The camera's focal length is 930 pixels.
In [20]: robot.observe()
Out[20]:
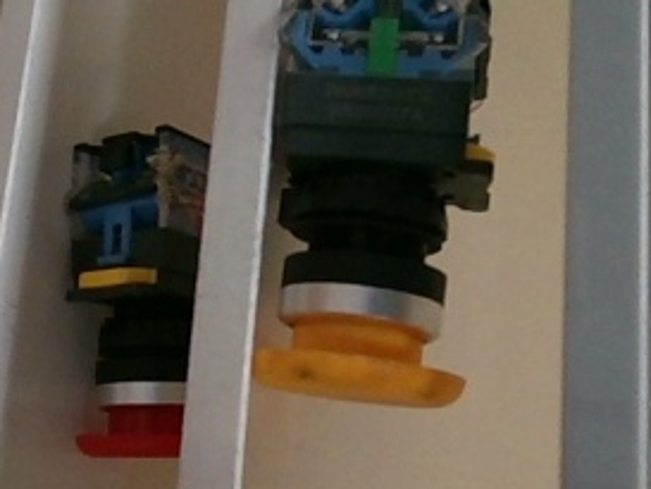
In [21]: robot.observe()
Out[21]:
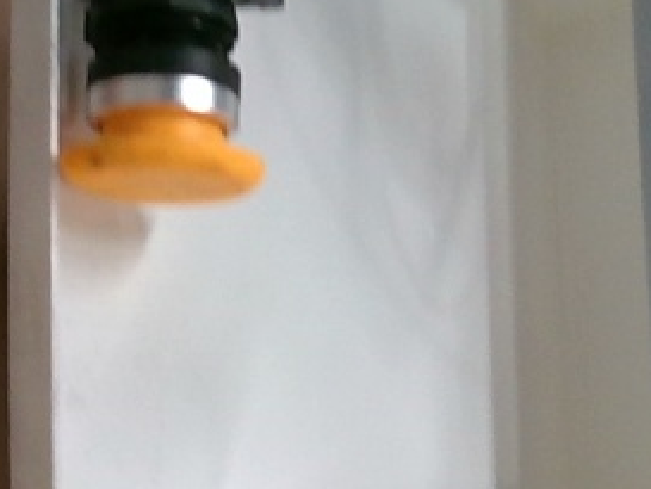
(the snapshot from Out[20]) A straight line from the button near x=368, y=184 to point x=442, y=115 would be 1.7 centimetres long.
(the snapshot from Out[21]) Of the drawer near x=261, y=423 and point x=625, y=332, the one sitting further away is point x=625, y=332.
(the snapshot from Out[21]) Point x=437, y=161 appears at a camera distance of 33.8 centimetres.
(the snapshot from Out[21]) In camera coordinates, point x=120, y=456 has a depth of 19.3 centimetres.
